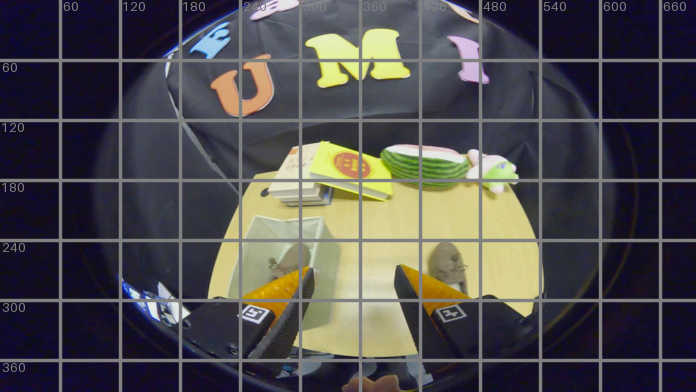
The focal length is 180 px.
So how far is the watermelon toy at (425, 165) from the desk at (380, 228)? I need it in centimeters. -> 25.2 cm.
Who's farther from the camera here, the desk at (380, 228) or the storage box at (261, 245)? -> The desk.
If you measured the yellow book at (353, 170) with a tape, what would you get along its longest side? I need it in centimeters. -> 26.4 cm.
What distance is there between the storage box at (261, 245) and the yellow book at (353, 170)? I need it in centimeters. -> 36.9 cm.
